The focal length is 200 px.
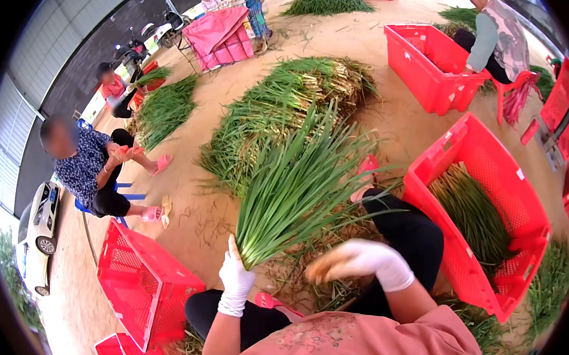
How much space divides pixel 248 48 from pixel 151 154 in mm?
1207

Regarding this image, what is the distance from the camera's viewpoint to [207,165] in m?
1.093

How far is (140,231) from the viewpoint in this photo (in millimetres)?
1034

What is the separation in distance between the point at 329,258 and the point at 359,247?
5.2 centimetres

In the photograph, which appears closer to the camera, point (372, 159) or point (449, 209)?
point (449, 209)

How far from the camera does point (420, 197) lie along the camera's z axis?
469 millimetres

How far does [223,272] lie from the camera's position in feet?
1.322

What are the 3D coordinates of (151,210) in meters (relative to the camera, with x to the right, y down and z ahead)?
(-0.820, 0.204, 1.018)

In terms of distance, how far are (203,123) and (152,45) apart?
20.513 ft

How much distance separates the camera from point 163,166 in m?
1.213

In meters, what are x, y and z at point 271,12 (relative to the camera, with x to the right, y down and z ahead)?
(-0.226, -2.521, 2.249)

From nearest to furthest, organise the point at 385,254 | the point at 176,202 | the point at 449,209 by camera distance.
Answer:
the point at 385,254 → the point at 449,209 → the point at 176,202

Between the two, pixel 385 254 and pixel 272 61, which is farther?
pixel 272 61

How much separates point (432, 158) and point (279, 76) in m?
0.809

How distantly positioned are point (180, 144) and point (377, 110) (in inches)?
51.69

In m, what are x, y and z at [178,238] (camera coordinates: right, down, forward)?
(-0.592, 0.341, 0.960)

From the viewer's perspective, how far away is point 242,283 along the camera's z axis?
384 millimetres

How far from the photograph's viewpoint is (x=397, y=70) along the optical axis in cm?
99.4

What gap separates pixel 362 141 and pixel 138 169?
64.62 inches

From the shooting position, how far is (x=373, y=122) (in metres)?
0.932

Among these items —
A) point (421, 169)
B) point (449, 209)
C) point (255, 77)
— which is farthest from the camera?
point (255, 77)

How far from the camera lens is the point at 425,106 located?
33.18 inches

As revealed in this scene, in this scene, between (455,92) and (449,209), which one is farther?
(455,92)
